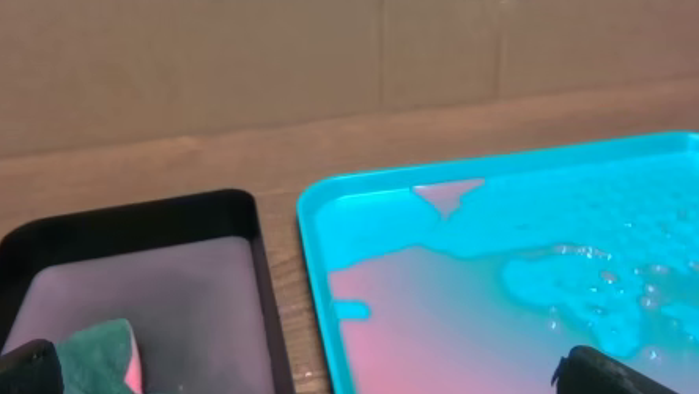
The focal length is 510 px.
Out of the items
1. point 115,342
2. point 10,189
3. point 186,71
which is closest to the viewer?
point 115,342

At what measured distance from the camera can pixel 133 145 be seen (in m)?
0.572

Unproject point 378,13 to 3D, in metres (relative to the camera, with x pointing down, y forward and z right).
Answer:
(-0.205, 0.572, 0.032)

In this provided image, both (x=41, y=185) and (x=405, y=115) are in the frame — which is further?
(x=405, y=115)

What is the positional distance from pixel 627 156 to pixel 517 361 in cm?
29.1

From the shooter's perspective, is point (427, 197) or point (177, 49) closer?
point (427, 197)

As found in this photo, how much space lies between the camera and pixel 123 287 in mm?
361

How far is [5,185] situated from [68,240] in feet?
0.641

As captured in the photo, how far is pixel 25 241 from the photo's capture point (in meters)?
0.357

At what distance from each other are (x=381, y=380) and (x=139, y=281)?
0.632ft

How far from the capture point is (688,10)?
64.6cm

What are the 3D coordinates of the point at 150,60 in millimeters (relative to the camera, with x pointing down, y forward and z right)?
(-150, 546, -220)

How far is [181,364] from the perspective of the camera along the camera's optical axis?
30.2 centimetres

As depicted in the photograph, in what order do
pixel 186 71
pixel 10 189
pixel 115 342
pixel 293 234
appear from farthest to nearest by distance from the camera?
pixel 186 71 → pixel 10 189 → pixel 293 234 → pixel 115 342

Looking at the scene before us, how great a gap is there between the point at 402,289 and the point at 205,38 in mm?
362

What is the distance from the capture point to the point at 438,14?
0.585m

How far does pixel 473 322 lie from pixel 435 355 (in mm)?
37

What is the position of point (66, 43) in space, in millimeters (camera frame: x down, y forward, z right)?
(-164, 520, -302)

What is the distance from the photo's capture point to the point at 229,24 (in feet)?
1.786

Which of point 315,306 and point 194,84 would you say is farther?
point 194,84

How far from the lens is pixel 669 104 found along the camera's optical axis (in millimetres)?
608

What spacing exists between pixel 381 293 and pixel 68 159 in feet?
1.323

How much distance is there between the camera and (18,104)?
540 millimetres
